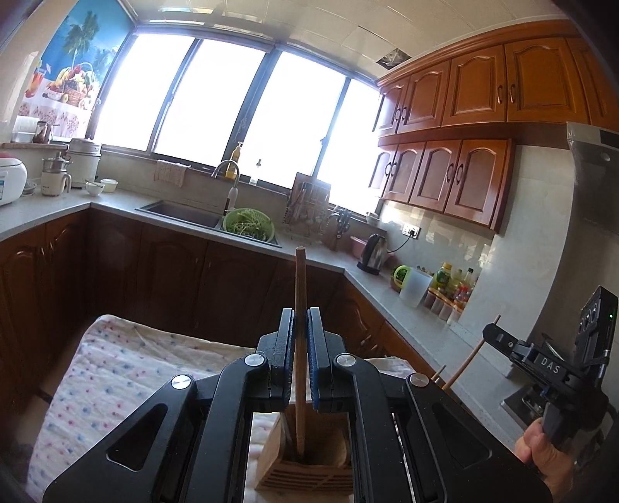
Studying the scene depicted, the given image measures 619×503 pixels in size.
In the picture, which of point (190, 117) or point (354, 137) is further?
point (354, 137)

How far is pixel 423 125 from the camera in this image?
1049 millimetres

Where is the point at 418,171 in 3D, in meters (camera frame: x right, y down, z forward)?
(0.704, -0.480, 1.208)

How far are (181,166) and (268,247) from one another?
2.851 feet

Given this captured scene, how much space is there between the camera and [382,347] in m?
0.809

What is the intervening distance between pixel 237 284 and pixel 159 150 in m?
1.265

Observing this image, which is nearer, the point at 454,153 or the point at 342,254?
the point at 454,153

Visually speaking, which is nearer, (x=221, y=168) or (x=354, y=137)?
(x=221, y=168)

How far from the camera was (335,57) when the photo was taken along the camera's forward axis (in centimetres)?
144.1

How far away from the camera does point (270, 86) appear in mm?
1527

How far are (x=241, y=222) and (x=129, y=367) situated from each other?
1.118 meters

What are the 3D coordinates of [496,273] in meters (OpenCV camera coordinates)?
(0.781, 0.077, 0.697)

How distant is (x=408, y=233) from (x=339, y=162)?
78.3cm

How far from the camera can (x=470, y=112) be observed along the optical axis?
2.379 ft

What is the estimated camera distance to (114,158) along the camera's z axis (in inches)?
49.52

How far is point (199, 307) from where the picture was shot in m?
1.157

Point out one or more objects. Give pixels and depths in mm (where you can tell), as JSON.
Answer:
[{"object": "wooden chopstick", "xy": [300, 286]}, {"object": "kettle", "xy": [375, 250], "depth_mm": 1326}, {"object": "green colander", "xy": [250, 226], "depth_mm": 1325}, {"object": "wooden utensil holder", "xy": [306, 470]}, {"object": "floral cloth", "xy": [108, 372], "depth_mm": 265}]

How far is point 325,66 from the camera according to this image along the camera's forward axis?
4.945 feet
